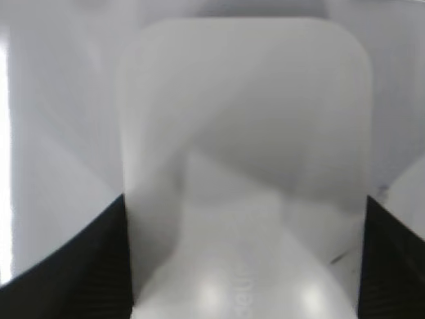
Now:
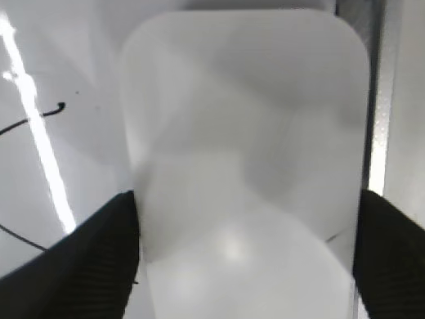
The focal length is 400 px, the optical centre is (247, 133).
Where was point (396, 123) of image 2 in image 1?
out of view
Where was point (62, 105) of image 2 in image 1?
out of view
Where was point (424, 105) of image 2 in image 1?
out of view
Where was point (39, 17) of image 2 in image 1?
out of view
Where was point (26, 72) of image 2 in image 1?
out of view
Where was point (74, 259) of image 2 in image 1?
on the gripper
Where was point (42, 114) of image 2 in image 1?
out of view
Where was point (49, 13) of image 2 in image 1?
out of view
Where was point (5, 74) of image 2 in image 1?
out of view
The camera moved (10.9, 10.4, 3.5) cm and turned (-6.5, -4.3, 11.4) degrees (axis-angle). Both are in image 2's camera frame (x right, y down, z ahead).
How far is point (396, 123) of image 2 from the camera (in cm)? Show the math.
Match in image 1: out of view, so can't triangulate
Depth by eye ~ 13.9 cm
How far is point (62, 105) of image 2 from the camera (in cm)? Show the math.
Match in image 1: out of view, so can't triangulate
Depth by eye ~ 13.3 cm
